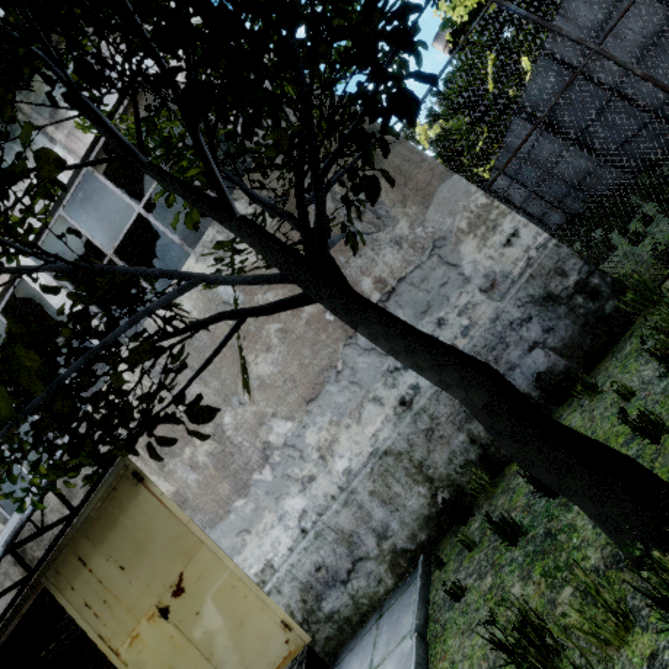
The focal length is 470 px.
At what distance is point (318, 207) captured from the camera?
340 centimetres

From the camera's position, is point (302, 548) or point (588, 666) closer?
point (588, 666)

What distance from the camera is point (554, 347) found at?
20.0 feet

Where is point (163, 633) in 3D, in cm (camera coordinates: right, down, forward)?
(-271, 471, 745)

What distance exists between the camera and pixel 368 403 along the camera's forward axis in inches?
261

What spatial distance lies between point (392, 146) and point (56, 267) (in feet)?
16.2

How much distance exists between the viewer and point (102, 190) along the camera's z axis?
1097 cm

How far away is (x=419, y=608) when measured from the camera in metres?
5.21

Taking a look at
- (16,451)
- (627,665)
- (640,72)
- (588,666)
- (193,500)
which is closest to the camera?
(627,665)

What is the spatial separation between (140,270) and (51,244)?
982 centimetres

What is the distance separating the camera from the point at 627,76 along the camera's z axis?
9621 mm

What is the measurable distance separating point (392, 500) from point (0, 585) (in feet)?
23.7

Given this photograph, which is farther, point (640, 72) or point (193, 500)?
point (193, 500)

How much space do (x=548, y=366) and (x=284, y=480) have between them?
395cm

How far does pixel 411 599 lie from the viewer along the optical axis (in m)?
5.95

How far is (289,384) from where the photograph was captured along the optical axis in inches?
270

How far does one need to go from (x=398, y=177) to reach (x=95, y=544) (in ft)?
24.7

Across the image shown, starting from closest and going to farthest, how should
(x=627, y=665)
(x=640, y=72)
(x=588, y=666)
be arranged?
(x=627, y=665) → (x=588, y=666) → (x=640, y=72)

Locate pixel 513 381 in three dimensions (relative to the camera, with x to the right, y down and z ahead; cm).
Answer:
(230, 59, 623)

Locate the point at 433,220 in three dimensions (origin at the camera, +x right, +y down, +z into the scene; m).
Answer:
(1.32, -1.55, 6.33)

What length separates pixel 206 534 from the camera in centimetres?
723

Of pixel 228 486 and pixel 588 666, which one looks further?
pixel 228 486

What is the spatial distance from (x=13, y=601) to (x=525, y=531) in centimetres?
858
